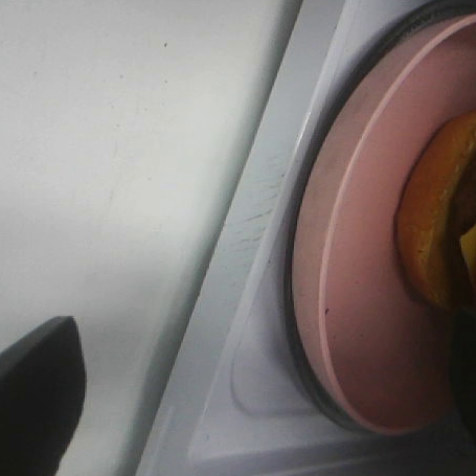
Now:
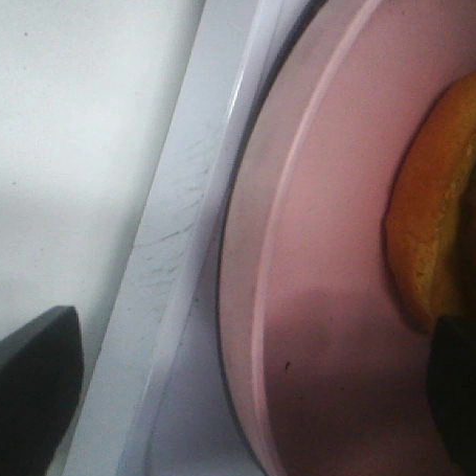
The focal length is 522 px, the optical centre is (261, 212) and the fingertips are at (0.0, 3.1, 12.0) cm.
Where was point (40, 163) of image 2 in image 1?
[165, 167]
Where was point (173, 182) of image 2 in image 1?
[256, 181]
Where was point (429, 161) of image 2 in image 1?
[429, 175]
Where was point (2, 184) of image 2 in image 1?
[143, 179]
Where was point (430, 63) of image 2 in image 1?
[433, 107]
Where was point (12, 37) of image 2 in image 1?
[158, 83]
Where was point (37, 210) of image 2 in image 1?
[160, 198]
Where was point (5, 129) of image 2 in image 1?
[149, 143]
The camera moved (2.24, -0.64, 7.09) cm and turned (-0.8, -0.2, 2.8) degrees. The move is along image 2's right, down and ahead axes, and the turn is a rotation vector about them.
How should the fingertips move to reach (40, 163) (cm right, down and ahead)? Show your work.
In image 1: (165, 167)
Lens distortion: small
With the camera's turn undone = (165, 167) rotated by (0.8, 0.2, -2.8) degrees = (165, 164)
Disparity in x = 165 - 40 = 125 px
Pixels from centre = 165 - 261 = -96 px
Depth = (focal length × move right - pixels from centre × move ahead) / disparity = (522 × 2.24 - (-96) × 7.09) / 125 = (1169.28 - (-680.64)) / 125 = 1849.92 / 125 = 14.8 cm
Right of the camera = (x - centre x) × depth / focal length = (40 - 261) × 14.8 / 522 = -6.3 cm
Down from the camera = (y - centre y) × depth / focal length = (163 - 212) × 14.8 / 522 = -1.4 cm
Offset = (right, down, depth) - fingertips = (-6.3, -1.4, 14.8) - (0.0, 3.1, 12.0) = (-6.3, -4.5, 2.8) cm
Is that point where the fingertips would close? no
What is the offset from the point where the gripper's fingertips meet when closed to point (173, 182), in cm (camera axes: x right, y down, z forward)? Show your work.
In image 1: (256, 181)
Lens distortion: small
With the camera's turn undone = (256, 181) rotated by (0.8, 0.2, -2.8) degrees = (256, 174)
Disparity in x = 256 - 173 = 83 px
Pixels from centre = 256 - 261 = -5 px
Depth = (focal length × move right - pixels from centre × move ahead) / disparity = (522 × 2.24 - (-5) × 7.09) / 83 = (1169.28 - (-35.45)) / 83 = 1204.73 / 83 = 14.5 cm
Right of the camera = (x - centre x) × depth / focal length = (173 - 261) × 14.5 / 522 = -2.4 cm
Down from the camera = (y - centre y) × depth / focal length = (182 - 212) × 14.5 / 522 = -0.8 cm
Offset = (right, down, depth) - fingertips = (-2.4, -0.8, 14.5) - (0.0, 3.1, 12.0) = (-2.4, -3.9, 2.5) cm
Is that point where the fingertips would close? no
